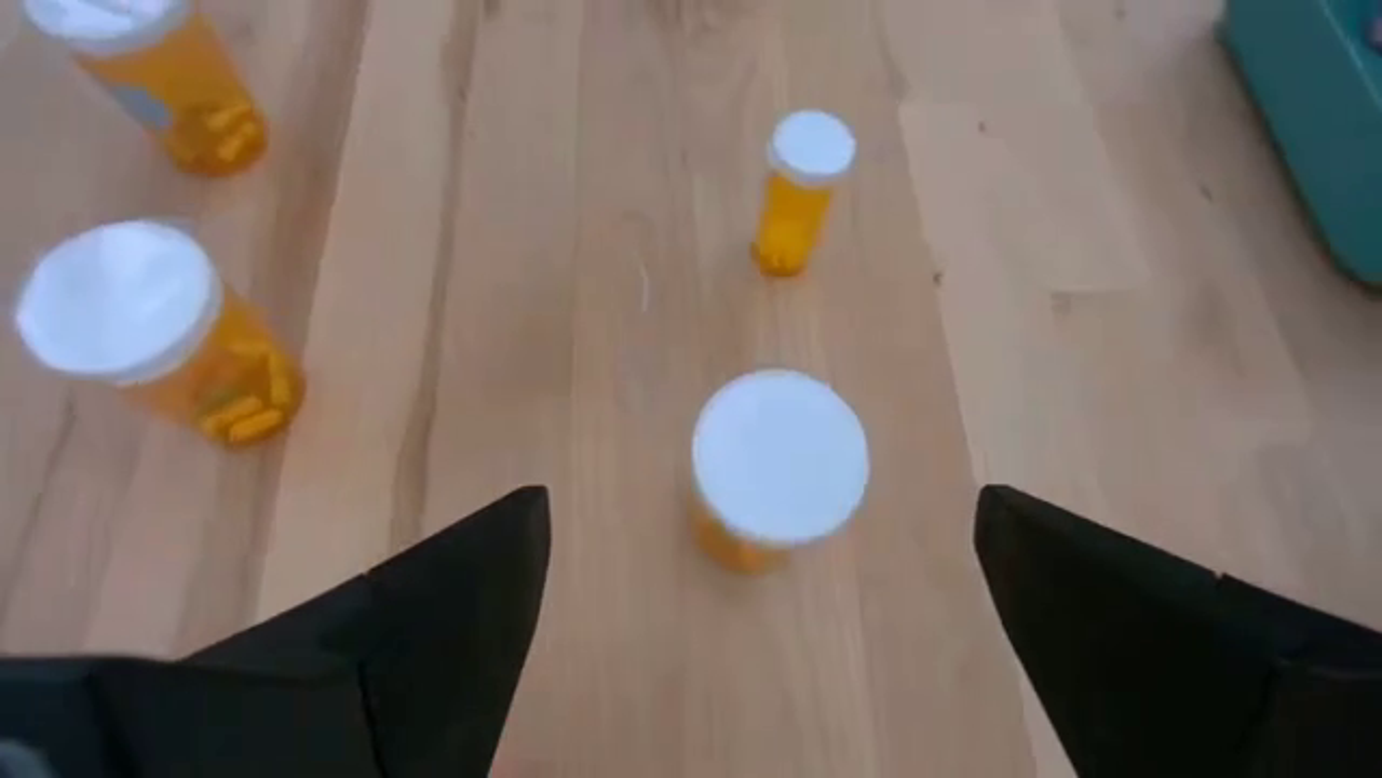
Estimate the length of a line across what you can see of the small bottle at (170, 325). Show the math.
Real span ≈ 4.3 cm
Edges: (137, 401), (203, 250)
Apparent span = √((203 - 137)² + (401 - 250)²) = 165 px
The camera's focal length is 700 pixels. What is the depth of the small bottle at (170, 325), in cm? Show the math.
Depth = focal length × real span / apparent span = 700 × 4.3 / 165 = 18.2 cm
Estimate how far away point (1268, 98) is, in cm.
31.3
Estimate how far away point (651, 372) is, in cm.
25.2
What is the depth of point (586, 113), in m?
0.297
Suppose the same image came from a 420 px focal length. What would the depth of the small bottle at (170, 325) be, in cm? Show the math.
Depth = focal length × real span / apparent span = 420 × 4.3 / 165 = 10.9 cm
